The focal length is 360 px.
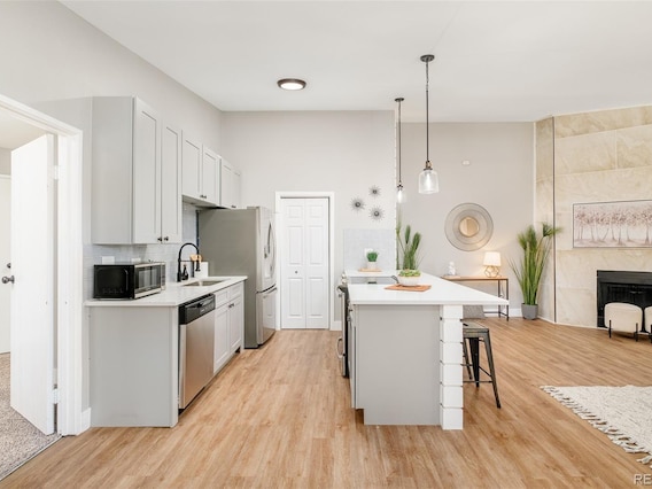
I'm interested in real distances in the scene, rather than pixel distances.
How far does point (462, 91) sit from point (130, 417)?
485 cm

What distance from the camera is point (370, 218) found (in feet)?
17.1

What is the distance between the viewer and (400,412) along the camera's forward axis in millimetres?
2513

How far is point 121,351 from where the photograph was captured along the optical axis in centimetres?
259

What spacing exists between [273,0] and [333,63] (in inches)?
43.6

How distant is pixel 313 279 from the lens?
5.33 meters

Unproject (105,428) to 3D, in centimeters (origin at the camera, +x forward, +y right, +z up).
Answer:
(257, -154, -129)

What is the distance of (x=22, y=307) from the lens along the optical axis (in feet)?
8.91

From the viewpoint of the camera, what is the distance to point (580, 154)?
5.28 metres

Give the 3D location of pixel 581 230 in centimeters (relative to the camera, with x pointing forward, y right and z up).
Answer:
(526, 387, 22)

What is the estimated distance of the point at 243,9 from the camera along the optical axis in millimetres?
2803

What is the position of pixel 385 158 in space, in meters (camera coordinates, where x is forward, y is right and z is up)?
(5.19, 0.87, 1.25)

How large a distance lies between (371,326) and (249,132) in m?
3.85

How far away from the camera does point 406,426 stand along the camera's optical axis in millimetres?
2493

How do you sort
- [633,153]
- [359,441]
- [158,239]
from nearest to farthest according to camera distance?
[359,441]
[158,239]
[633,153]

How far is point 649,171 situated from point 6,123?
771 cm

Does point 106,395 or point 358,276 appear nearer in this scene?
point 106,395

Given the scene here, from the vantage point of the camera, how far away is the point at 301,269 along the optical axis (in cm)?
535

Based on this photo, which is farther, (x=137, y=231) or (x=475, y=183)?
(x=475, y=183)

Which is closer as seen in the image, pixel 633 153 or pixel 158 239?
pixel 158 239

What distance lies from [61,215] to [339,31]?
2.58 metres

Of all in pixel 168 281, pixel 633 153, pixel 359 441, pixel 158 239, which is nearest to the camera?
pixel 359 441

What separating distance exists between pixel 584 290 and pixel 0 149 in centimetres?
807
